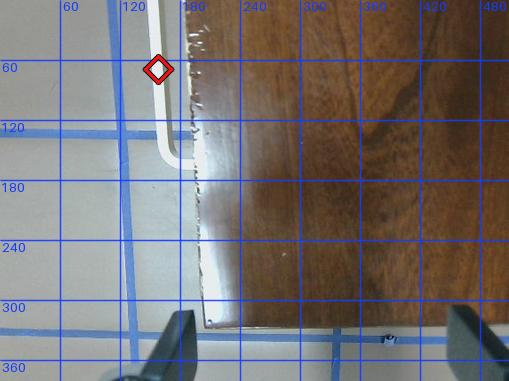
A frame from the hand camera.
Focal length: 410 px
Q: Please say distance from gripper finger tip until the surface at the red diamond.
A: ~20.1 cm
